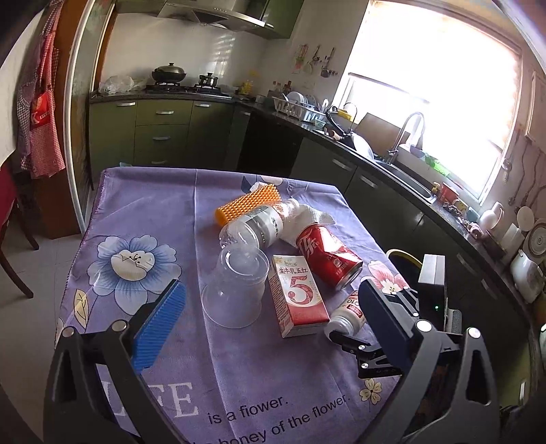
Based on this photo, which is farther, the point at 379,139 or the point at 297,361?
the point at 379,139

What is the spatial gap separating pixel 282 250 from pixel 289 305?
0.140 meters

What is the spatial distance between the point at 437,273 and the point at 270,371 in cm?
21.3

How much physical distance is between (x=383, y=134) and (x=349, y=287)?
4.580 feet

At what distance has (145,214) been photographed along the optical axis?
33.6cm

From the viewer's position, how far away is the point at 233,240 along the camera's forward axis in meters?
0.301

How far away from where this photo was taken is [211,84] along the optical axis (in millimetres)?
1648

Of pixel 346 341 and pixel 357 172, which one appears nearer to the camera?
pixel 346 341

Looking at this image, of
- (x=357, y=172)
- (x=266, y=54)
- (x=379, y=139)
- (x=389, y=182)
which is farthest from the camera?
(x=266, y=54)

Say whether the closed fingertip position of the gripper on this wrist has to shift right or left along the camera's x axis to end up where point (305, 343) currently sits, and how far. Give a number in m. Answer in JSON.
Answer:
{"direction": "right", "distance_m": 0.044}

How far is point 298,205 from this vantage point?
1.354 ft

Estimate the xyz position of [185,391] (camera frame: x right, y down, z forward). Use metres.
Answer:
(-0.088, 0.172, 0.150)

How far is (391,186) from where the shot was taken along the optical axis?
85.4 cm

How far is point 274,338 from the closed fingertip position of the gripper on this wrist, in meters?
0.150

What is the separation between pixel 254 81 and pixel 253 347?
2611 millimetres

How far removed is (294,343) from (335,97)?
1904 millimetres

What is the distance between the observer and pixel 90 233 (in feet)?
0.833

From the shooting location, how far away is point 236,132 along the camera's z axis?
1.738m

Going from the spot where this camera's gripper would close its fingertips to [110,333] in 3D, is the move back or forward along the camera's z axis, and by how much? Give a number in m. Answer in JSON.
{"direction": "back", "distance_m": 0.075}

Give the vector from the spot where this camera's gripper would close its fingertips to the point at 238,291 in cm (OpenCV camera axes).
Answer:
(-3.4, 3.5, 7.8)

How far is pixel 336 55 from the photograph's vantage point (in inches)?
54.76

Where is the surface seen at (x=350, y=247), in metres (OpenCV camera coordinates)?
(0.177, 0.052, 0.445)

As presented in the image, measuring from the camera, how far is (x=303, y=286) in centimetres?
27.4

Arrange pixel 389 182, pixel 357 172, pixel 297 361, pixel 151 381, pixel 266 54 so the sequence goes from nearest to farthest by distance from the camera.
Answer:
pixel 151 381, pixel 297 361, pixel 389 182, pixel 357 172, pixel 266 54

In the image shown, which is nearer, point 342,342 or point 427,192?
point 342,342

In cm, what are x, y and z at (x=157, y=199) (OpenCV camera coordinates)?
(-23.0, -4.8, 37.8)

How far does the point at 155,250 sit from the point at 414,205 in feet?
3.175
